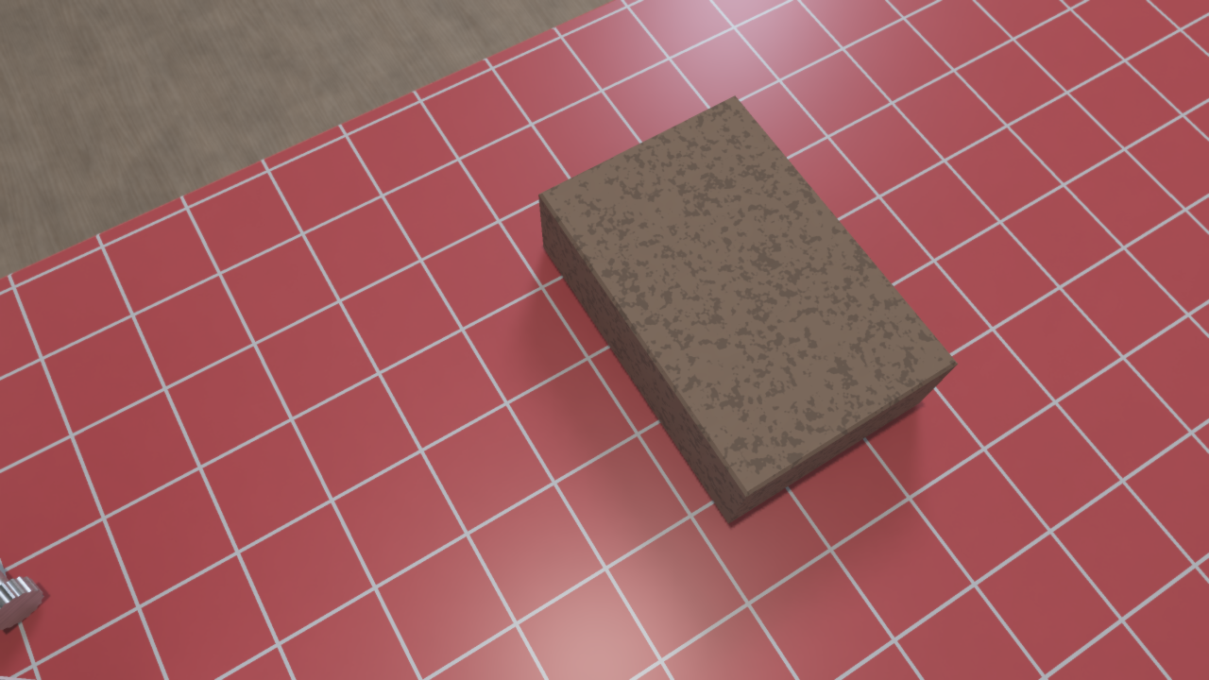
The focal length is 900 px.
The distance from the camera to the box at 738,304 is 8.5 inches.
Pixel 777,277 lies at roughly 8.6 inches from the camera.
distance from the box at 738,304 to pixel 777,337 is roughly 0.5 inches
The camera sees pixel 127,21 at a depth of 55.1 inches.
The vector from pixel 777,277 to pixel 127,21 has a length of 59.1 inches.
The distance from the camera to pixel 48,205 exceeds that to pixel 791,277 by 41.1 inches.
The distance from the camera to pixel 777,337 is 8.4 inches.
